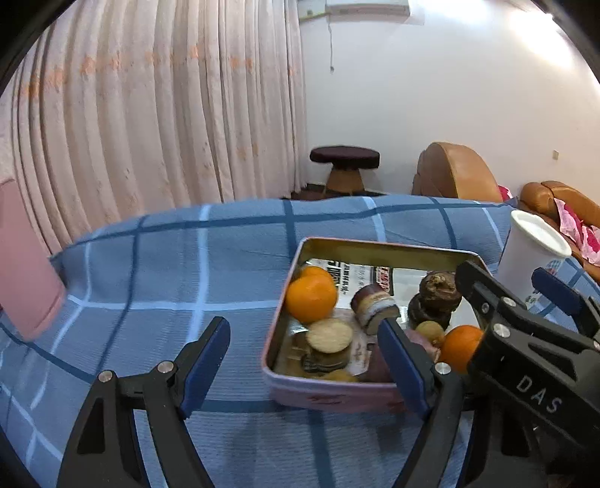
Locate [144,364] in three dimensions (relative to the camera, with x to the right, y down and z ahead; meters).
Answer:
(-0.145, 0.097, 0.159)

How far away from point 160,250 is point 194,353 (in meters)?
0.22

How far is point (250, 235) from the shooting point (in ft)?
0.85

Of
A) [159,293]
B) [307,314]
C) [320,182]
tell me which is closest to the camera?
[307,314]

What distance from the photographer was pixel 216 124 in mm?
1139

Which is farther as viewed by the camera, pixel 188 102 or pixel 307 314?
pixel 188 102

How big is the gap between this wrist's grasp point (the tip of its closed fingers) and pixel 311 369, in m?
0.06

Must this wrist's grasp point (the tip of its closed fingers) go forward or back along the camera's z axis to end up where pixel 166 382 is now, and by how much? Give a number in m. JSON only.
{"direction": "back", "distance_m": 0.071}

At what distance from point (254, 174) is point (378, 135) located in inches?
53.32

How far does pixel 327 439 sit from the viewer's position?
0.12 meters

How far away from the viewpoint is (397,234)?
0.864 ft

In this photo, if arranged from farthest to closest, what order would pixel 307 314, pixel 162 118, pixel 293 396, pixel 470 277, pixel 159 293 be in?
1. pixel 162 118
2. pixel 159 293
3. pixel 307 314
4. pixel 293 396
5. pixel 470 277

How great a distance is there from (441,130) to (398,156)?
568mm

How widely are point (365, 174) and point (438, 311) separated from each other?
2.43m

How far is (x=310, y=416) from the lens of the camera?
136 mm

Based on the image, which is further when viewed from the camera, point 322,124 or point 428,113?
point 322,124

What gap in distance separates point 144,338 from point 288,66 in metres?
2.33

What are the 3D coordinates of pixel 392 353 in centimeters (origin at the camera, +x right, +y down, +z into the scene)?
(4.0, 4.2, 9.2)

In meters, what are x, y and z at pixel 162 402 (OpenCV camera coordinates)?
(-0.043, 0.044, 0.051)

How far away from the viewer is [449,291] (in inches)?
6.24

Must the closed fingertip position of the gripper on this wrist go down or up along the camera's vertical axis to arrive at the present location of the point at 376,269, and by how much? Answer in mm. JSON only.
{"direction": "up", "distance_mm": 23}

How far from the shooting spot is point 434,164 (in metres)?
1.22

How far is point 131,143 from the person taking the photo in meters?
0.76

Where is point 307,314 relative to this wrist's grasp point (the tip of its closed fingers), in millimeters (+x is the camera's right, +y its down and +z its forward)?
(4, 6, 37)

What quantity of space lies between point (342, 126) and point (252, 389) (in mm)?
2490

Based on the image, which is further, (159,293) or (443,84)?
(443,84)

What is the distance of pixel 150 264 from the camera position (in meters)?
0.24
